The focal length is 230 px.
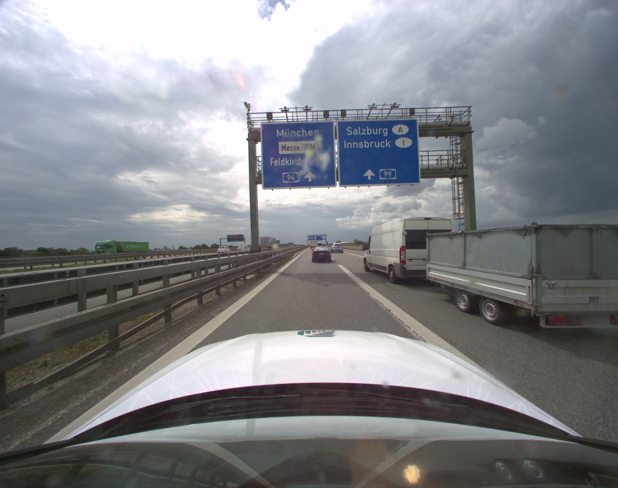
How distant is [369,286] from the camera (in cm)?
824

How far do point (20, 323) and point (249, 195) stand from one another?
11.5 metres

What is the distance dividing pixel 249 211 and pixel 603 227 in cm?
1460

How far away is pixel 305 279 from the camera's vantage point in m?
10.1

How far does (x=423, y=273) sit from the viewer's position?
6358 millimetres

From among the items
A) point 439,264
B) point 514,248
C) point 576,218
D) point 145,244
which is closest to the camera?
point 576,218

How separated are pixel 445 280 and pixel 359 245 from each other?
44.8 meters

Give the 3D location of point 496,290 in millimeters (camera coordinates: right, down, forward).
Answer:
(3242, 835, 4083)

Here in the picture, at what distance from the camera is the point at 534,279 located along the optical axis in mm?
3408

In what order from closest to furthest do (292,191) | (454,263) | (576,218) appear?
1. (576,218)
2. (454,263)
3. (292,191)

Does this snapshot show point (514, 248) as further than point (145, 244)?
No

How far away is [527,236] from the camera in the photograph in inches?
139

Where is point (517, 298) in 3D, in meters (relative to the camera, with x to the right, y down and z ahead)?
(3.24, 0.87, 3.67)

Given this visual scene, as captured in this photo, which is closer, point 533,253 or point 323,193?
point 533,253

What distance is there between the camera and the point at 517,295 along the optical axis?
3.69 meters

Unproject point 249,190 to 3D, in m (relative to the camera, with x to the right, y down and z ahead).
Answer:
(-4.17, -3.36, 15.05)

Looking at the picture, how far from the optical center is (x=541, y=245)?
10.9 feet

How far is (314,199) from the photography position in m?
14.9

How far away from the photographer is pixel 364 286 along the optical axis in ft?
27.4

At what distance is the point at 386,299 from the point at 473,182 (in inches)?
536

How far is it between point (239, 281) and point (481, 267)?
867 cm

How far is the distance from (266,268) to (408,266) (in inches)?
367

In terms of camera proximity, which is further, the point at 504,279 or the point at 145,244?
the point at 145,244
